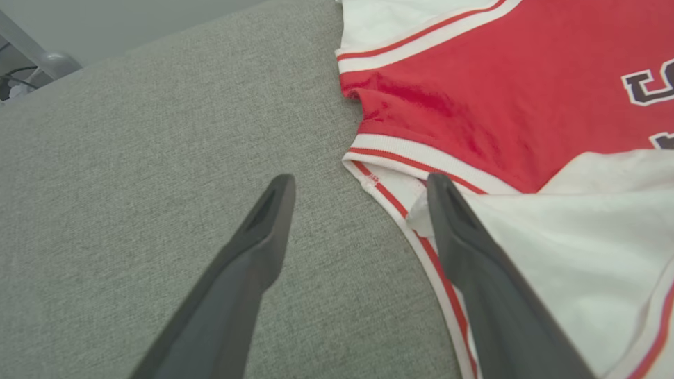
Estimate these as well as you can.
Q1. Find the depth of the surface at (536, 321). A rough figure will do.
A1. 0.06 m.

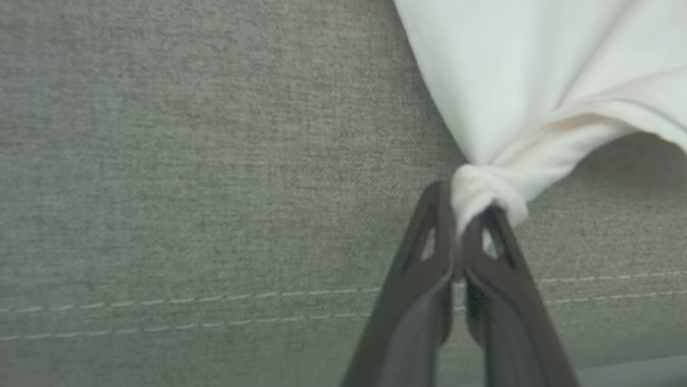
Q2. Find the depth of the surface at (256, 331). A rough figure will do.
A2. 0.14 m.

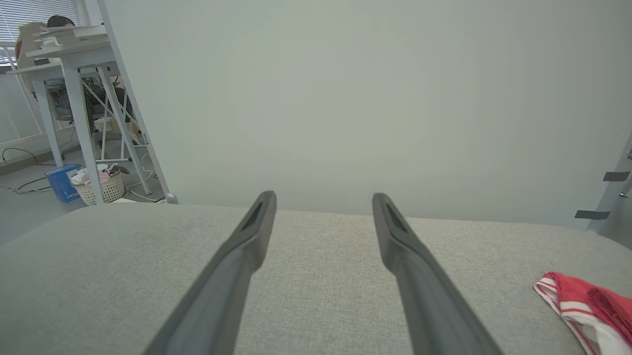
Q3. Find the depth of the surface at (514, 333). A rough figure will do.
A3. 0.22 m.

